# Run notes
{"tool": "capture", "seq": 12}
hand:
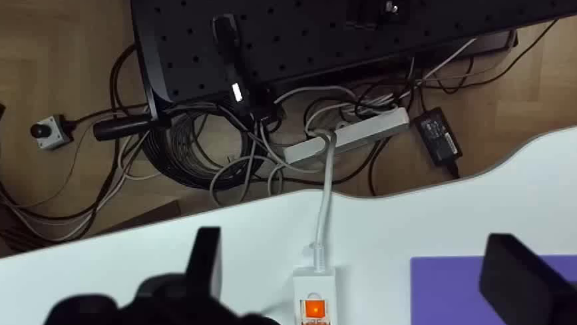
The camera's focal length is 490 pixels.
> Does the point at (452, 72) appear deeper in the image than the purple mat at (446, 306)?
yes
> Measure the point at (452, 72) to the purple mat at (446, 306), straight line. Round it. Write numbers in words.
eighty-one centimetres
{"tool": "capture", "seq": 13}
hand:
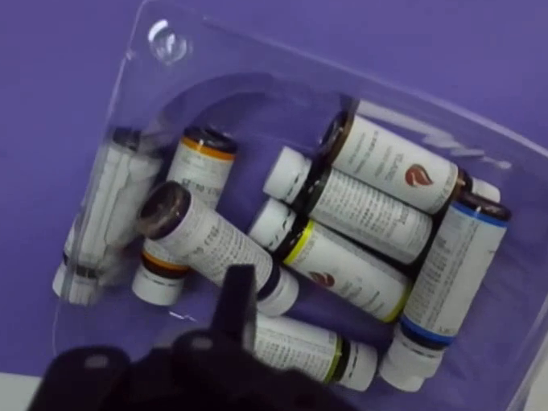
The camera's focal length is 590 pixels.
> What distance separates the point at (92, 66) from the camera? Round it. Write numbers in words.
twenty-six centimetres
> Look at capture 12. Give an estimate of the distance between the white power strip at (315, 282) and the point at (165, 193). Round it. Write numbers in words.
eighty-nine centimetres
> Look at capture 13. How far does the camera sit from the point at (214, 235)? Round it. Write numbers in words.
twenty-three centimetres
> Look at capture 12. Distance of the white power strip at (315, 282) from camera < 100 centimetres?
yes
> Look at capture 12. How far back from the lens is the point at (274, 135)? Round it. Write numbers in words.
one hundred twenty-nine centimetres
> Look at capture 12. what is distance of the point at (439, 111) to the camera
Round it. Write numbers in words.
one hundred twenty-one centimetres
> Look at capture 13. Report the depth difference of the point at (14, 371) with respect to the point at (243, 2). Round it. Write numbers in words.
five centimetres
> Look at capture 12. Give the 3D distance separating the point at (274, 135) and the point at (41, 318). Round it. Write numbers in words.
seventy-eight centimetres
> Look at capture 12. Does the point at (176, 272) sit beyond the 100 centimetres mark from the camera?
no
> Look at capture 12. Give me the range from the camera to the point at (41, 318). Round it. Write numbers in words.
sixty-two centimetres
